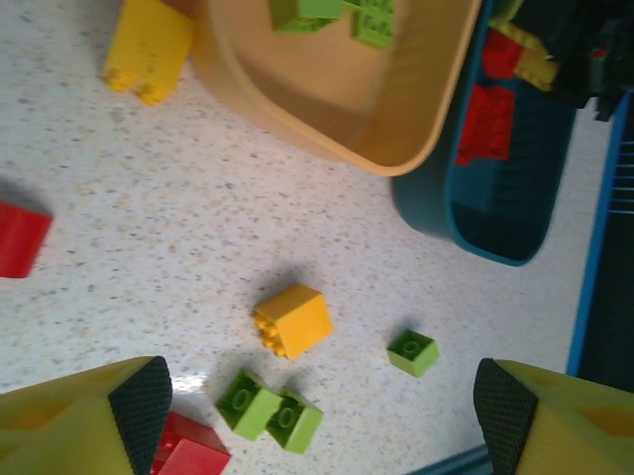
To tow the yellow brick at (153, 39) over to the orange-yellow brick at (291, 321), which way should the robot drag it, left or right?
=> right
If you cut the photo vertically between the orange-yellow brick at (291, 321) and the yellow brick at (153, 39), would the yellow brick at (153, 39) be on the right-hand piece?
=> no
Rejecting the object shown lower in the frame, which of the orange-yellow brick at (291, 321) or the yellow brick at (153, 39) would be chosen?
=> the yellow brick
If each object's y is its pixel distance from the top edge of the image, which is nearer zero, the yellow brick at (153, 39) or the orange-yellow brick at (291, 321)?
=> the yellow brick
